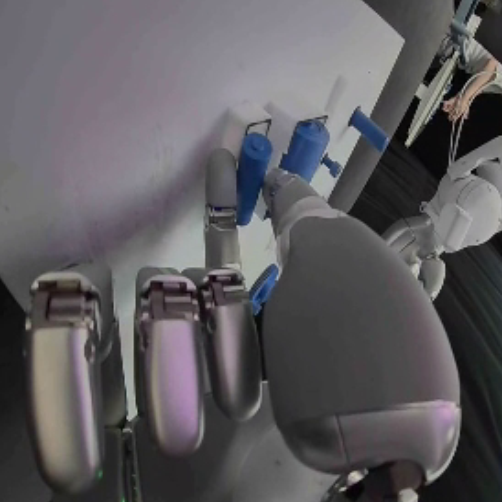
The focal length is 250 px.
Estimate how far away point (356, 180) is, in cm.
53.0
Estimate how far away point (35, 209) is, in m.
0.066
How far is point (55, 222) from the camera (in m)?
0.076
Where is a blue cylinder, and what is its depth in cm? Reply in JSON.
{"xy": [305, 152], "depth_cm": 14.3}
